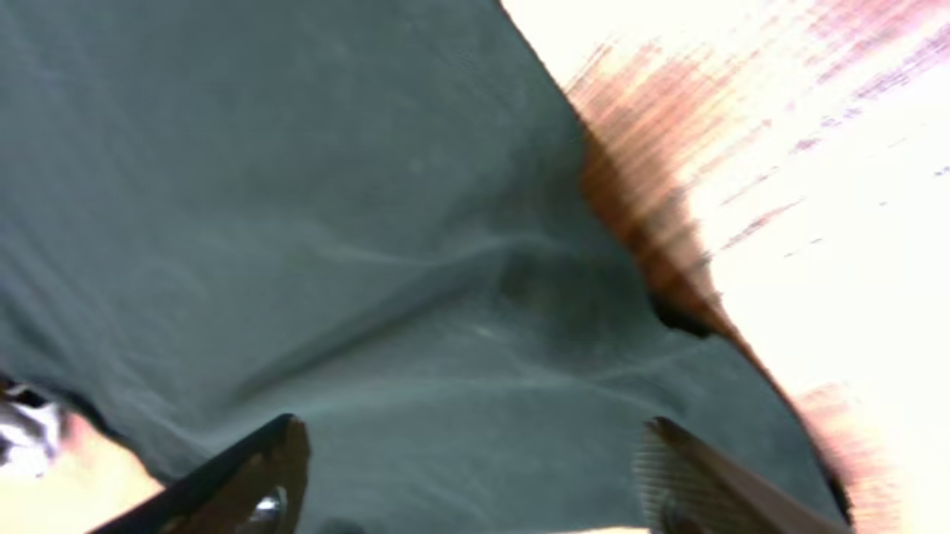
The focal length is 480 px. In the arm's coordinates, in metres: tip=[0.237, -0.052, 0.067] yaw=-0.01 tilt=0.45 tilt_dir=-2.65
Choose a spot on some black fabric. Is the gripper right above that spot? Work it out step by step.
Black fabric: at (305, 242)
Going straight down, the gripper lands at: (566, 244)
Error right in the image ≈ -0.110 m
Error up in the image ≈ -0.029 m
Image right, in the arm's axes = (cos(yaw), sin(yaw)) = (cos(-0.01), sin(-0.01)) = (1.000, -0.010)
Image up, in the arm's axes = (-sin(yaw), cos(yaw)) = (0.010, 1.000)
Move = error right × image right + error up × image up = -0.110 × (1.000, -0.010) + (-0.029) × (0.010, 1.000) = (-0.110, -0.028) m
Target = tip + move = (0.237, -0.052) + (-0.110, -0.028) = (0.127, -0.080) m
Length of the move = √((-0.110)² + (-0.028)²) = 0.114 m
Lined up (within 0.02 m)? 0.114 ≥ 0.02, so no
